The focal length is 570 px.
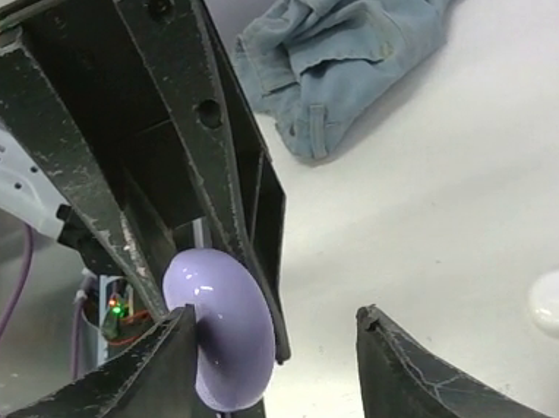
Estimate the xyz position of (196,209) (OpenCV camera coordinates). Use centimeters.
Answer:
(-3.3, 0.1, 22.9)

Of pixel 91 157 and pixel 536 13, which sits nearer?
pixel 91 157

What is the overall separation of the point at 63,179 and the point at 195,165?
4.1cm

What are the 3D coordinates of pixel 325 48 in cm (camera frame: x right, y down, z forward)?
(4.7, -16.3, 59.8)

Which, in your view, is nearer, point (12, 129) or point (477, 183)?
point (12, 129)

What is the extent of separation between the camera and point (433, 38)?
23.15 inches

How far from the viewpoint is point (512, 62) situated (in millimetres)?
557

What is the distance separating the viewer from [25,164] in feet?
1.472

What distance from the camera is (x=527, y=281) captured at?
43.9cm

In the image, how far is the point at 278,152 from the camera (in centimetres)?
61.4

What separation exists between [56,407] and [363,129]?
1.736 feet

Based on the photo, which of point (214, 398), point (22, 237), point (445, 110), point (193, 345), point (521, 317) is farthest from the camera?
point (22, 237)

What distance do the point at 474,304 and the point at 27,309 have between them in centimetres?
48.2

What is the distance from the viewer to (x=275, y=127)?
0.624 meters

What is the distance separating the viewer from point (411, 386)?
0.089 metres

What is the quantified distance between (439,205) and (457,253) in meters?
0.052

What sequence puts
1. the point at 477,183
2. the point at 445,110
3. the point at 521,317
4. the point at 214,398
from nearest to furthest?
the point at 214,398
the point at 521,317
the point at 477,183
the point at 445,110

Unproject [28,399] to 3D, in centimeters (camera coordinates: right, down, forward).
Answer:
(-25.5, 19.4, 56.7)

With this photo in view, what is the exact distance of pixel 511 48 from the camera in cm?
56.5

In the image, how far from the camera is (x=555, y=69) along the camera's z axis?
533 mm

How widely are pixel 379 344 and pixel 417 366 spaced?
14mm

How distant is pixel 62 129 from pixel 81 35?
0.029m

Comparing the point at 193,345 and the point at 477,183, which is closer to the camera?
the point at 193,345
